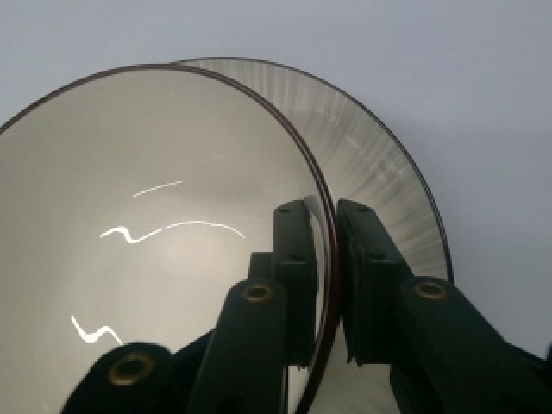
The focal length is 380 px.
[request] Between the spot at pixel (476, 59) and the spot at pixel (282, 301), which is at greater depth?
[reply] the spot at pixel (476, 59)
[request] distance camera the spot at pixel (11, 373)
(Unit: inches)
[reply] 5.4 inches
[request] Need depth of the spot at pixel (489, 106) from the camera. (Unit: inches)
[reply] 6.4 inches
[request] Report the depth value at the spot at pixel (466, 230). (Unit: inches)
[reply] 5.9 inches
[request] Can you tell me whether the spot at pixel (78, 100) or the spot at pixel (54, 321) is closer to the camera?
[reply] the spot at pixel (78, 100)
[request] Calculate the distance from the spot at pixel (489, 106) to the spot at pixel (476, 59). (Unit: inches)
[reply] 1.0 inches
